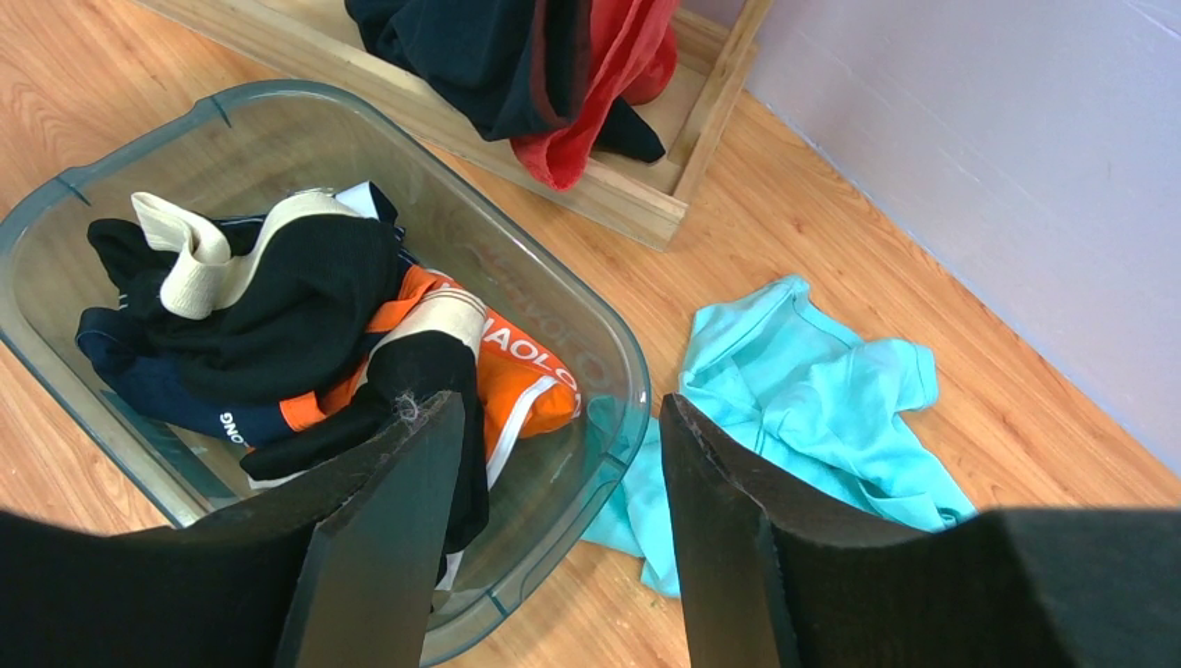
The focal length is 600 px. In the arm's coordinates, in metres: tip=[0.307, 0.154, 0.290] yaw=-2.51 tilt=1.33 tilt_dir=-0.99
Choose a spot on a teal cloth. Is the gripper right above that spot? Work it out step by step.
Teal cloth: at (805, 390)
Spot straight below the gripper: (491, 543)
Gap right in the image: about 0.215 m
Gap up in the image: about 0.106 m
Image right, in the arm's axes = (cos(yaw), sin(yaw)) = (cos(-2.51), sin(-2.51)) = (-0.807, -0.590)
Image up, in the arm's axes = (-sin(yaw), cos(yaw)) = (0.590, -0.807)
Move = gap right * image right + gap up * image up = 0.215 * (-0.807, -0.590) + 0.106 * (0.590, -0.807) = (-0.111, -0.212) m
New position = tip + move = (0.307, 0.154) + (-0.111, -0.212) = (0.196, -0.058) m
Length of the move = sqrt((-0.111)^2 + (-0.212)^2) = 0.239 m
Lined up (within 0.02 m)? 0.239 >= 0.02, so no
